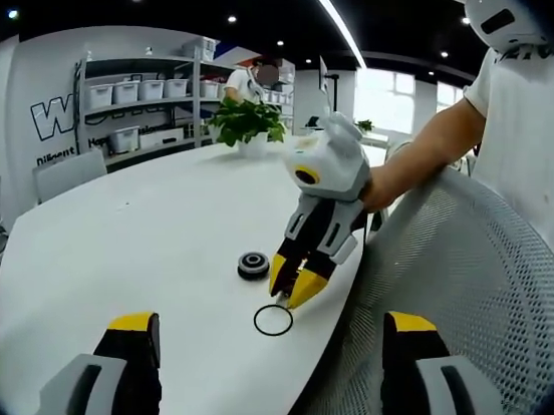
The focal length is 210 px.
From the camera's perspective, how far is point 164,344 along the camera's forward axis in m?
0.17

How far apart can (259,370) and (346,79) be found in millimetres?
6016

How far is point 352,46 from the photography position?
3060mm

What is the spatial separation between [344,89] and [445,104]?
2740mm

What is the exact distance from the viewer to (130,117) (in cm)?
204.7

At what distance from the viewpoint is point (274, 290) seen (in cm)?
23.3

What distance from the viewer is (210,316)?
0.707 feet

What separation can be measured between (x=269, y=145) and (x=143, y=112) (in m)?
2.05

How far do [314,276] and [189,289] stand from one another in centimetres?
16.8

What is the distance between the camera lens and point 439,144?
0.779ft

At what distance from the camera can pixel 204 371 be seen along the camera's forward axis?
150 mm

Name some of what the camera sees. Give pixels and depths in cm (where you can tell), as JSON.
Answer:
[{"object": "grey mesh chair", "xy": [464, 276]}, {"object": "potted plant", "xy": [247, 121], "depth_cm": 89.7}]

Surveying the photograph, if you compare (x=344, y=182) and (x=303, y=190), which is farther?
(x=303, y=190)

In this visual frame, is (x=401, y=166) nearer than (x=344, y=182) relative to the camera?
No

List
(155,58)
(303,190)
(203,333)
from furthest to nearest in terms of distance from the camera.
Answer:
(155,58) → (303,190) → (203,333)

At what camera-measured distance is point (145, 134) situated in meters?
2.07

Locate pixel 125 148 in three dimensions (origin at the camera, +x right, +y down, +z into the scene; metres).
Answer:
(-1.662, -0.672, 1.856)

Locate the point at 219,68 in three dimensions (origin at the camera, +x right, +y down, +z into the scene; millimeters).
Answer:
(-848, -2057, 2572)
